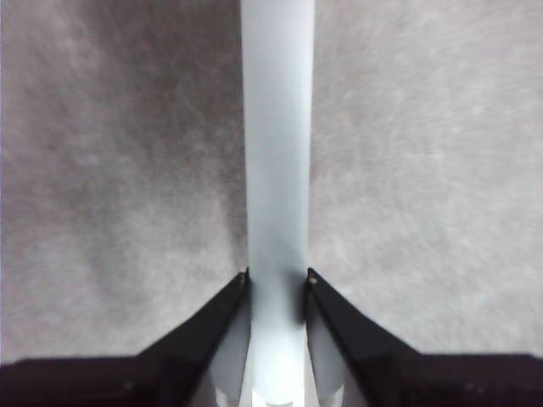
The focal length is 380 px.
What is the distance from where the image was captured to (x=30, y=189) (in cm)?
18.0

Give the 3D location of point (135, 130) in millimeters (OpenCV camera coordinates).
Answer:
(-70, -36, 190)

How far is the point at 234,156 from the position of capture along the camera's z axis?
20.0 cm

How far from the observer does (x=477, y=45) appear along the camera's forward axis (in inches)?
9.09

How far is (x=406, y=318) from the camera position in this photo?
0.22m

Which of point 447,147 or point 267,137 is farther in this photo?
point 447,147

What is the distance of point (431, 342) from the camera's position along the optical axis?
0.731 ft

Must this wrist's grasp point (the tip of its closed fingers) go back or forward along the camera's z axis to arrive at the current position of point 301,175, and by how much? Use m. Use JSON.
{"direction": "back", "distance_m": 0.024}

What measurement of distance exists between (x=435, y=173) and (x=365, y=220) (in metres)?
0.05

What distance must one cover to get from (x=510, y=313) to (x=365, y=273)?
9.8cm

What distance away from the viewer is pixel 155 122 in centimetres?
19.2

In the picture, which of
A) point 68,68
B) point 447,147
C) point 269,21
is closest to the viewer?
point 269,21

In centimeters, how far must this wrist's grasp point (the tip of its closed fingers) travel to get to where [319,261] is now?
7.9

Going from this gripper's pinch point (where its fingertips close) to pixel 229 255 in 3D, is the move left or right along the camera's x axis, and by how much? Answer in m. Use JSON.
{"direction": "left", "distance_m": 0.025}

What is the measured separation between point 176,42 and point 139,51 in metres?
0.02

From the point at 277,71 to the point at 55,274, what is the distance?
0.481 feet

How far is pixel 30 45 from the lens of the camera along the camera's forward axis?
0.594 feet

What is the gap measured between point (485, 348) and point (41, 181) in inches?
10.16

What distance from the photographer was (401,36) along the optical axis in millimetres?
221

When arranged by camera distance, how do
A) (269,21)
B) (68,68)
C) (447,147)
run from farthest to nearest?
1. (447,147)
2. (68,68)
3. (269,21)

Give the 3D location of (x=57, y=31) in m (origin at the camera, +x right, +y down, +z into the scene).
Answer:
(-0.105, -0.082, 0.184)

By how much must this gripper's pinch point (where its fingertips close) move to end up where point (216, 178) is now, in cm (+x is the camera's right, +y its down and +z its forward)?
(-3.1, -4.0, 6.5)

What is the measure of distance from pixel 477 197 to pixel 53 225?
22.8cm

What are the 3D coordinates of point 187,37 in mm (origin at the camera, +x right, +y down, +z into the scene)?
(-46, -84, 196)

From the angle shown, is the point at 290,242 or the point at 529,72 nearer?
the point at 290,242

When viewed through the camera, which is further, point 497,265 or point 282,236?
point 497,265

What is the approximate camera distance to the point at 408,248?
220 millimetres
